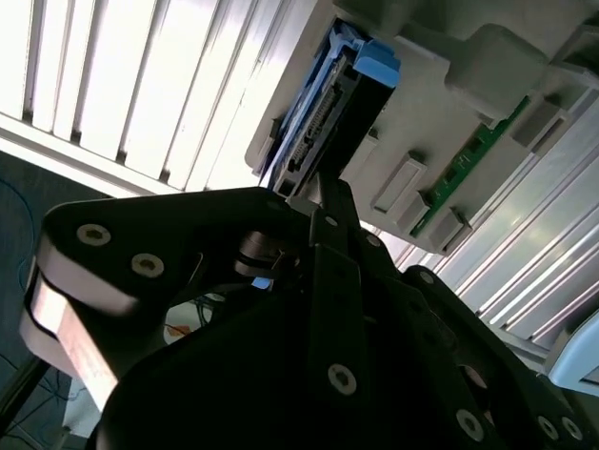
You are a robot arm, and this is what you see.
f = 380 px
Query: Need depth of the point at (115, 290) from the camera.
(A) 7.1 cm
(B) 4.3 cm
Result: A
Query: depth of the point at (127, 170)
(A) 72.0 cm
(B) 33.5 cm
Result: B
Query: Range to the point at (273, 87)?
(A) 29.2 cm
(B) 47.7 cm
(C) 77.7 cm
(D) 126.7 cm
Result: A
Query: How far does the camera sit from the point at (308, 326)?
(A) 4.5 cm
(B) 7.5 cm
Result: B
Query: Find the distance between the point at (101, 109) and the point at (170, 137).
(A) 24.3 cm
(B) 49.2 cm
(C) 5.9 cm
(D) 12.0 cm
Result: C
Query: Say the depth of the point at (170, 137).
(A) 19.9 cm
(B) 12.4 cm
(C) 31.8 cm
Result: C
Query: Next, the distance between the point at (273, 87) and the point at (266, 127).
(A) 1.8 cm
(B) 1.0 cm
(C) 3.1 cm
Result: C
